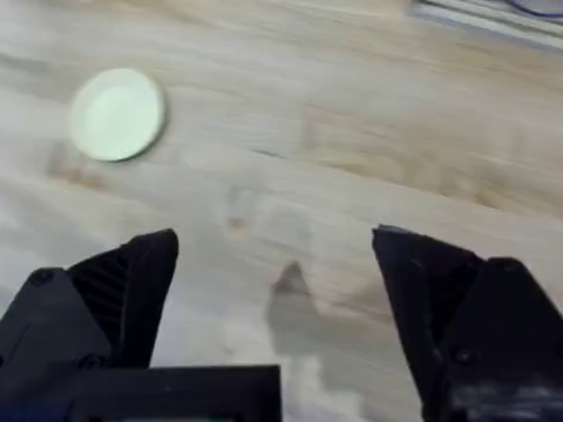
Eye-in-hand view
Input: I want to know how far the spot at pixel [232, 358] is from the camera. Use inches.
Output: About 16.9in
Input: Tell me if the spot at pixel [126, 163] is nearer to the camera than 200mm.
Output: No
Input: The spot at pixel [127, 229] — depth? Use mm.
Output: About 471mm
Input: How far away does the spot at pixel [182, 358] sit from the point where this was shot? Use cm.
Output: About 43.5cm
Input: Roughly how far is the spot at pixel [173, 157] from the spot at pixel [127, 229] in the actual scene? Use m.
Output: About 0.094m
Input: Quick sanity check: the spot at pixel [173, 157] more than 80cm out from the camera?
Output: No
